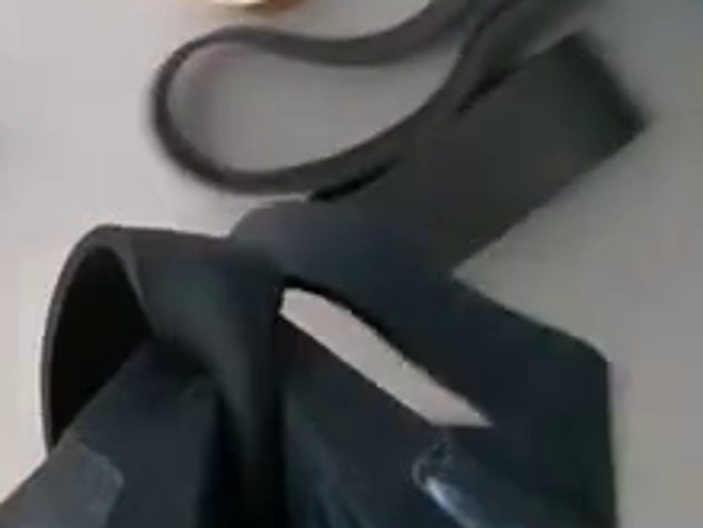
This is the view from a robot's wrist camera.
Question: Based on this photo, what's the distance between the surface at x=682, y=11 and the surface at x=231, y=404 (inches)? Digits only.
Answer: 4.9

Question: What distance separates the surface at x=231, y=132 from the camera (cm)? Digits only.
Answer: 18.8

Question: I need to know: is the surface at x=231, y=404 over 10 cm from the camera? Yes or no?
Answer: no

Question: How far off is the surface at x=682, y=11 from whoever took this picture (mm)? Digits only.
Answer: 179

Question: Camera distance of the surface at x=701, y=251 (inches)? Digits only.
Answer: 7.2

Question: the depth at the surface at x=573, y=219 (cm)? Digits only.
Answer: 18.3

